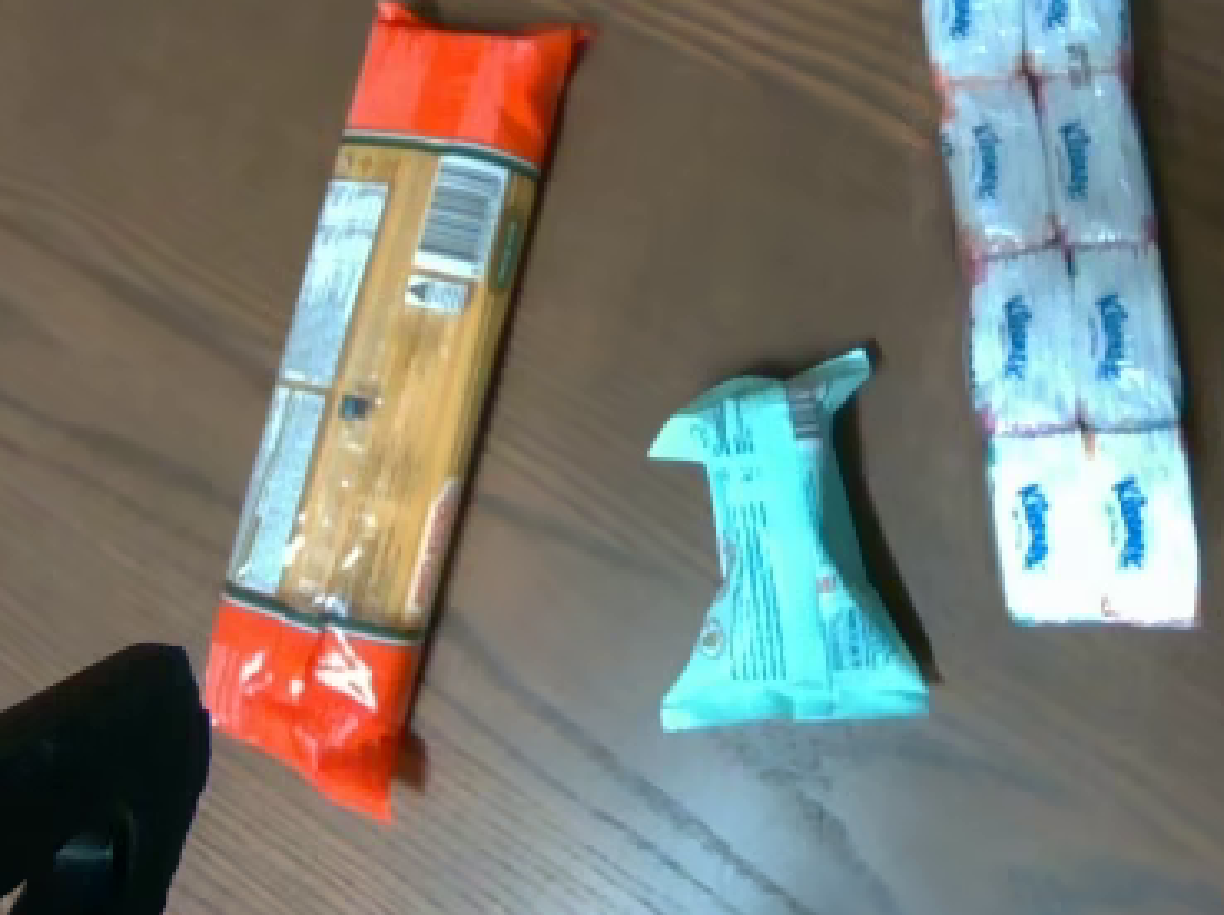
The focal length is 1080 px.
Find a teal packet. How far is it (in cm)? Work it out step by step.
Pixel: (797, 658)
Opposite edges: (773, 381), (795, 718)
Size in the image = √((795 − 773)² + (718 − 381)²) = 338 px
True size ≈ 11.0 cm
Distance = focal length × true size / size in the image = 1080 × 11.0 / 338 = 35.1 cm
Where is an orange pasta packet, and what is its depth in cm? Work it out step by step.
Pixel: (419, 233)
Opposite edges: (291, 765), (474, 35)
Size in the image = √((474 − 291)² + (765 − 35)²) = 753 px
True size ≈ 27.7 cm
Distance = focal length × true size / size in the image = 1080 × 27.7 / 753 = 39.7 cm
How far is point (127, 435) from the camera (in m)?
0.463
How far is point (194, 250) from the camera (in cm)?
47.0
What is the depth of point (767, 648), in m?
0.343
